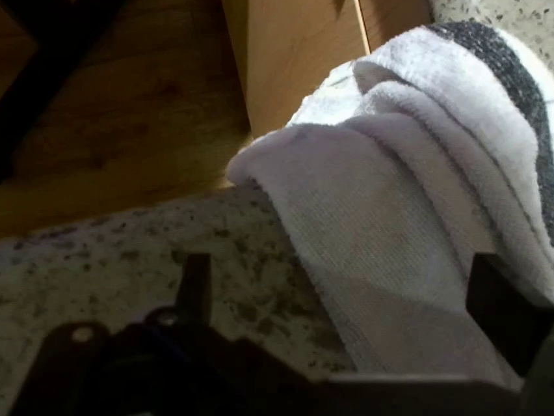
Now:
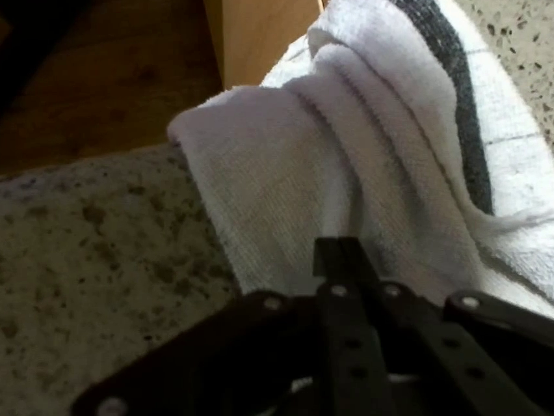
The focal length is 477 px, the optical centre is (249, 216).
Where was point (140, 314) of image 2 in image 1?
hidden
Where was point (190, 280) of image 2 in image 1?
[272, 319]
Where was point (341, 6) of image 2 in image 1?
[410, 48]
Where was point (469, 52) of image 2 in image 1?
[549, 101]
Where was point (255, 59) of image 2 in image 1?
[284, 79]
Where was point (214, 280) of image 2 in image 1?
[296, 319]
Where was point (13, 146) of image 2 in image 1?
[38, 161]
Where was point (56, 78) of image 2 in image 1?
[80, 94]
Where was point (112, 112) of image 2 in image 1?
[134, 126]
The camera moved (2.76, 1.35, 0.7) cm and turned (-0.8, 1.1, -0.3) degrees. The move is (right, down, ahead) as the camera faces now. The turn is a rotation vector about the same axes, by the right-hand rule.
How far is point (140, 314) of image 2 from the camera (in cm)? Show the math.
In image 1: hidden, so can't triangulate
Depth ≈ 17.7 cm
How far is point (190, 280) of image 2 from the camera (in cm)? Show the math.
In image 1: (272, 319)
Lens distortion: small
Without the rotation = (272, 319) rotated by (0.8, -1.1, 0.3) degrees = (262, 312)
Disparity in x = 262 - 190 = 72 px
Pixels from centre = 262 - 249 = 13 px
Depth = (focal length · move right - pixels from centre · move ahead) / disparity = (477 · 2.76 - 13 · 0.7) / 72 = (1316.52 - 9.1) / 72 = 1307.42 / 72 = 18.2 cm
